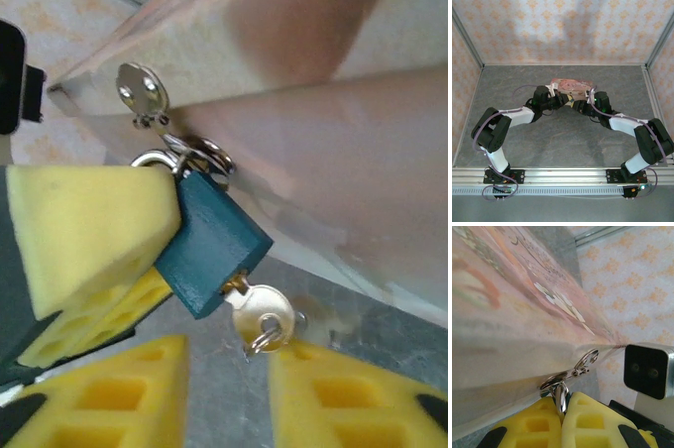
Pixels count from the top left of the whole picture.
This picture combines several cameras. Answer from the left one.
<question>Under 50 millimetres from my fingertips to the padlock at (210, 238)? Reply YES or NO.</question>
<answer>YES</answer>
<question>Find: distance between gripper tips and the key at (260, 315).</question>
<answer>I estimate 1.7 centimetres.</answer>
